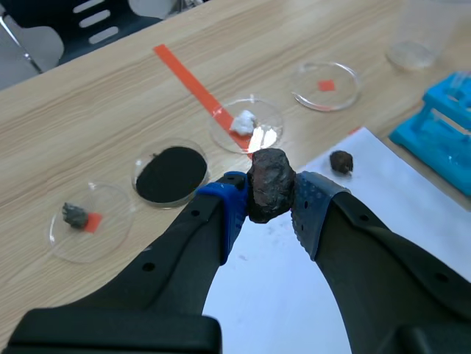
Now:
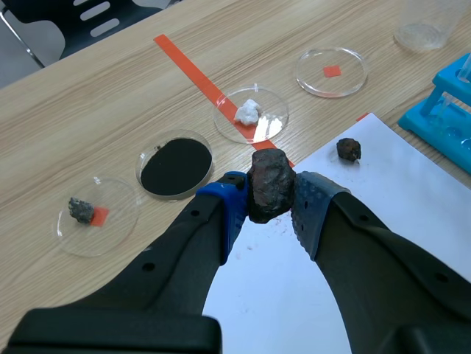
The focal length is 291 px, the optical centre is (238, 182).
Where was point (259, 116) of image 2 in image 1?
[254, 126]
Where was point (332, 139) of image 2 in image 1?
[325, 151]
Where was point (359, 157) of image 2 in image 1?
[351, 169]
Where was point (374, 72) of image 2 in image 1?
[366, 87]
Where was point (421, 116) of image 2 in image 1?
[411, 131]
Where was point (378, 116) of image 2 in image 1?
[370, 130]
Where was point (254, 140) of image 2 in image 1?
[249, 150]
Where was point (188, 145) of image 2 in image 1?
[184, 153]
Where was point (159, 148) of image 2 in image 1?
[155, 156]
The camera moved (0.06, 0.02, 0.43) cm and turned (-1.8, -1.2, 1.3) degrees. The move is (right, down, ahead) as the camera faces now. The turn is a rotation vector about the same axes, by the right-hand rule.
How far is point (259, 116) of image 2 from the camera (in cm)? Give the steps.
Same point in image 1: (254, 126)
Lens distortion: small
Without the rotation = (254, 126) rotated by (1.8, 1.2, -1.3) degrees = (259, 116)
Shift in x = 259 - 259 = 0 px, too small to triangulate
Depth ≈ 35.0 cm
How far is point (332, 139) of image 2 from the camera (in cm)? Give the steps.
Same point in image 1: (325, 151)
Lens distortion: small
Without the rotation = (325, 151) rotated by (1.8, 1.2, -1.3) degrees = (331, 139)
Shift in x = 331 - 332 = -1 px, too small to triangulate
Depth ≈ 32.4 cm
